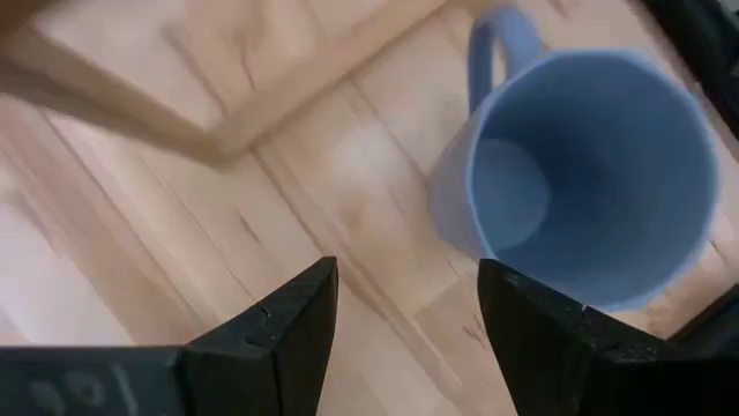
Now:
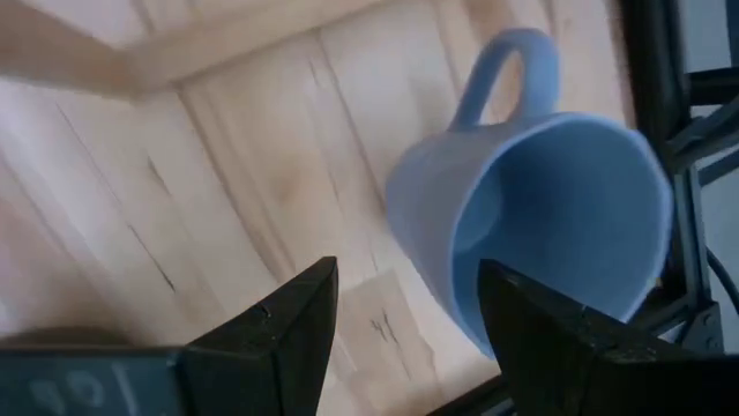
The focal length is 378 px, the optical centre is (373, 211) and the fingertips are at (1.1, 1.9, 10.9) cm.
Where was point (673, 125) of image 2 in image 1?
[729, 55]
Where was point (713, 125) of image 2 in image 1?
out of view
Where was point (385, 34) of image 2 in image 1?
[410, 67]
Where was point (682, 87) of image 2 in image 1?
[733, 24]
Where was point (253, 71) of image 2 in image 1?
[306, 124]
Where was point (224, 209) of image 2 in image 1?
[306, 245]
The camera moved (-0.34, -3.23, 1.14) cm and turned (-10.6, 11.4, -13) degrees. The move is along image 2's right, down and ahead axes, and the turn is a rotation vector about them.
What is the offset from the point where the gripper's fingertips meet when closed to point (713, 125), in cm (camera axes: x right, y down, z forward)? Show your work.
Same point in image 1: out of view, so can't triangulate
Depth ~ 22.4 cm
Right of the camera ~ 20.4 cm
Down from the camera ~ -5.2 cm
From the fingertips = (right, down, depth) - fingertips = (20.4, -5.2, 22.4) - (1.1, 1.9, 10.9) = (19.3, -7.1, 11.5) cm
Between the fingers? no
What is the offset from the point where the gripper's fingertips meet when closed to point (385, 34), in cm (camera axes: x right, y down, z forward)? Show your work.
Same point in image 1: (410, 67)
Lens distortion: small
With the camera's turn undone = (410, 67) rotated by (10.6, -11.4, 13) degrees = (377, -13)
Disparity in y = -13 - 34 = -47 px
Pixels from centre = -13 - 211 = -224 px
Depth = (focal length * move down - pixels from centre * move ahead) / disparity = (378 * (-3.23) - (-224) * 1.14) / (-47) = (-1220.94 - (-255.36)) / (-47) = -965.58 / (-47) = 20.5 cm
Right of the camera = (x - centre x) * depth / focal length = (385 - 373) * 20.5 / 378 = 0.7 cm
Down from the camera = (y - centre y) * depth / focal length = (34 - 211) * 20.5 / 378 = -9.6 cm
From the fingertips = (right, down, depth) - fingertips = (0.7, -9.6, 20.5) - (1.1, 1.9, 10.9) = (-0.4, -11.5, 9.6) cm
Between the fingers? no
